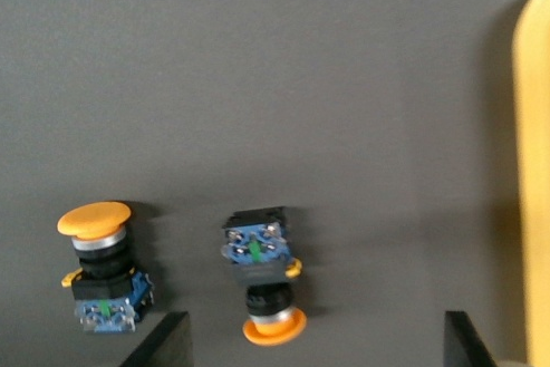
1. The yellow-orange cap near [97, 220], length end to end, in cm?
Measured along its longest side, the yellow-orange cap near [97, 220] is about 3.7 cm.
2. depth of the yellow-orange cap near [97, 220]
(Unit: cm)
The distance from the camera to the yellow-orange cap near [97, 220] is 25.1 cm.
